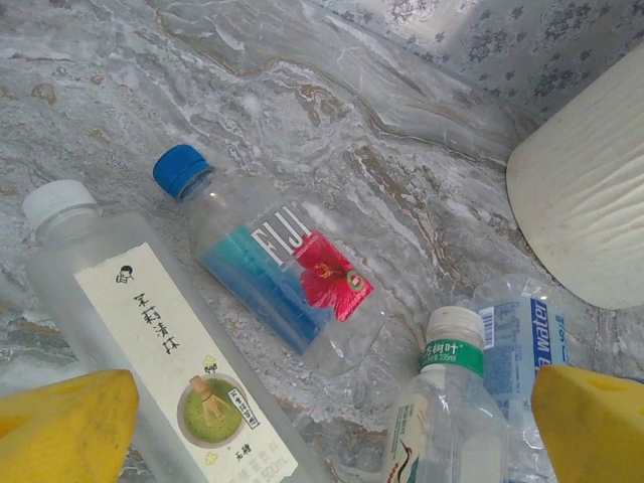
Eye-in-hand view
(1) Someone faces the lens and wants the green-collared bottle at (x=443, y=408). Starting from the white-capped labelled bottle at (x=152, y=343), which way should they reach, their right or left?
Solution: Left
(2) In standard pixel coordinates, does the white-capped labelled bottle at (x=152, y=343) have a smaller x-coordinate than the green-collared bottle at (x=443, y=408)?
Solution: Yes
